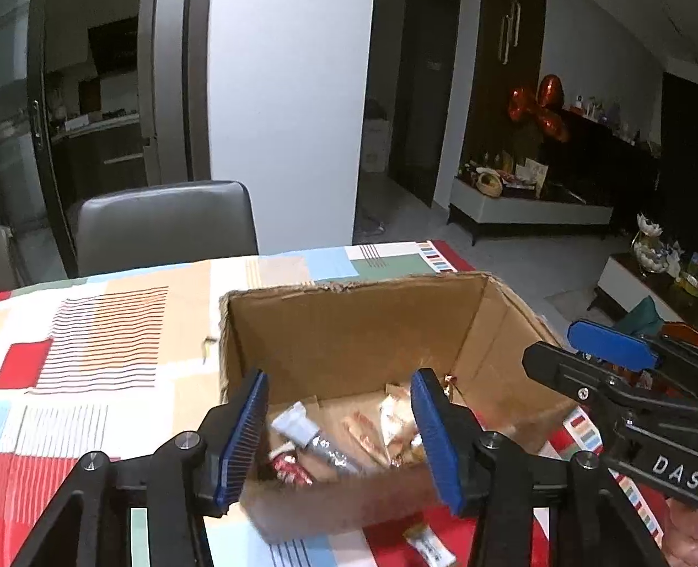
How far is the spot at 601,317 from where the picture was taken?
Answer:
1.70 metres
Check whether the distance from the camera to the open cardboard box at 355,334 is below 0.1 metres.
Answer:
no
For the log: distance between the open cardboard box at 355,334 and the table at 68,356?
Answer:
0.39 metres
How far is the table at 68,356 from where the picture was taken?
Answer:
0.33 metres
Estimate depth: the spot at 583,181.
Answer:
2.59 metres
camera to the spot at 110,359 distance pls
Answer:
0.35 metres
